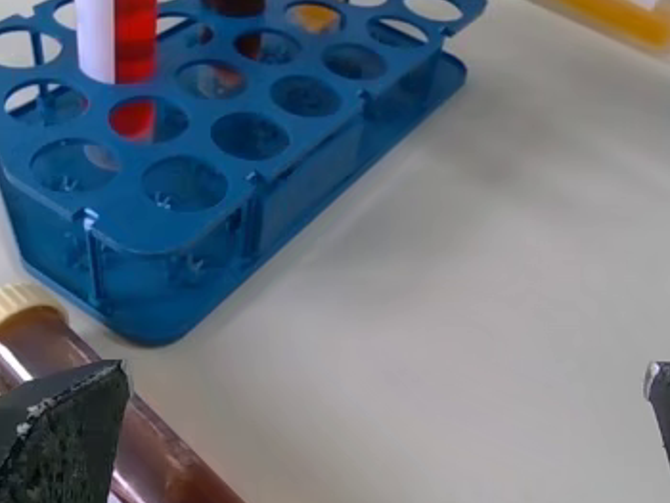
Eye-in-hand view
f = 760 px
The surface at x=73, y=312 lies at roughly 26.4 centimeters from the camera.
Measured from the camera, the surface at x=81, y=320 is 26.2 centimeters away.
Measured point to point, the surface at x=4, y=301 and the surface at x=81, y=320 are 3.5 centimeters apart.
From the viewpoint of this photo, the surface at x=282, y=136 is 28.3 centimeters away.
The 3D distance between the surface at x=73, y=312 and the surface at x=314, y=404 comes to 9.2 centimeters.
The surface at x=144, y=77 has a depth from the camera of 28.9 centimeters.
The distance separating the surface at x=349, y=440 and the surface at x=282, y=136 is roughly 11.4 centimeters.
